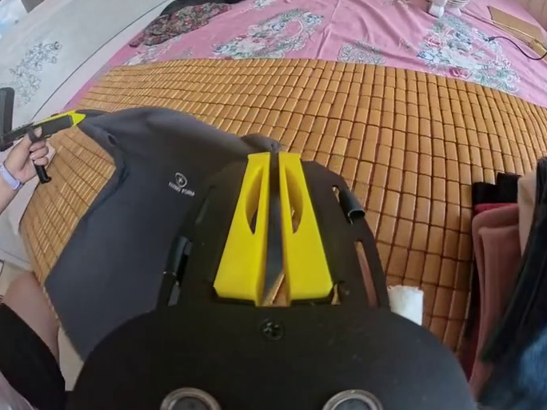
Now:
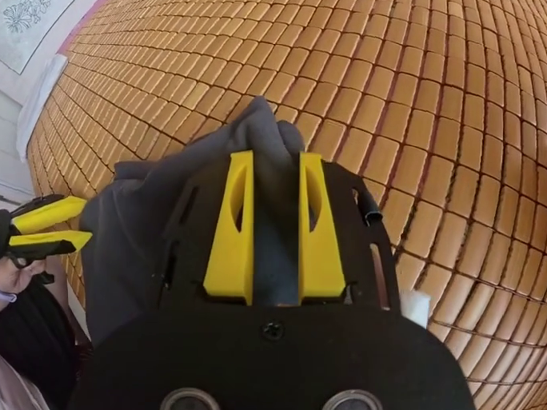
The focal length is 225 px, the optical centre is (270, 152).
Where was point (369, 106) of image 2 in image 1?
hidden
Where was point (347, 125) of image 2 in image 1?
hidden
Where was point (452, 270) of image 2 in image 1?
hidden
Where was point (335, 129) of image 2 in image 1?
hidden
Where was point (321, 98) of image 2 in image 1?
hidden
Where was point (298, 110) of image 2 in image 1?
hidden
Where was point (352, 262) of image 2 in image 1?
on the gripper
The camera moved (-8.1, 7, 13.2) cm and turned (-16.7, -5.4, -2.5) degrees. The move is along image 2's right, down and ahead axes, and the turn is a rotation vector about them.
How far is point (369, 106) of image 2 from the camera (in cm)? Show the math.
In image 1: hidden, so can't triangulate
Estimated depth: about 17.6 cm
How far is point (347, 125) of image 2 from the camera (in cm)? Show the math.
In image 1: hidden, so can't triangulate
Estimated depth: about 17.6 cm
